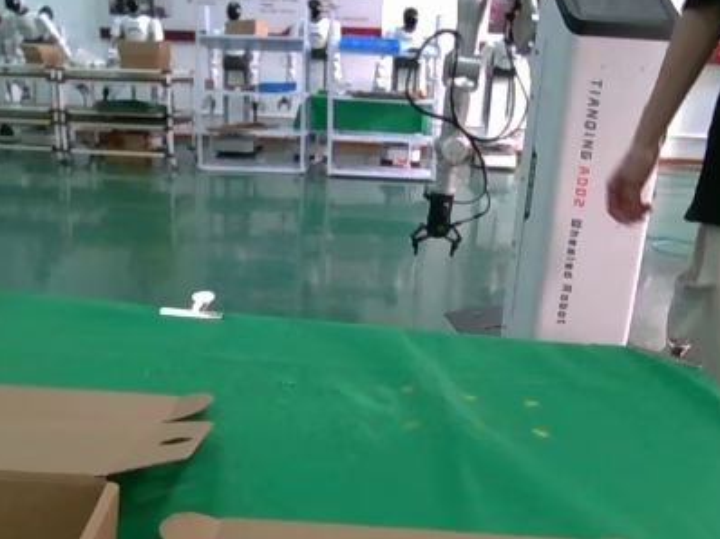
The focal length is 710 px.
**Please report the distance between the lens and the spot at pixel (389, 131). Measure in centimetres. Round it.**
about 556 cm

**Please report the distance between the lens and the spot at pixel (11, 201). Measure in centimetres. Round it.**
about 448 cm

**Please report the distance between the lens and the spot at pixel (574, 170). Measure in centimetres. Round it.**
about 149 cm

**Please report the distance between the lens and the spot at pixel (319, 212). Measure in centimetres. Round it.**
about 464 cm

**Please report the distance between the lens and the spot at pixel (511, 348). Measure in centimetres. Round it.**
about 80 cm

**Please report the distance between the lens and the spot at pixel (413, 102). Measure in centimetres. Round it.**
about 522 cm

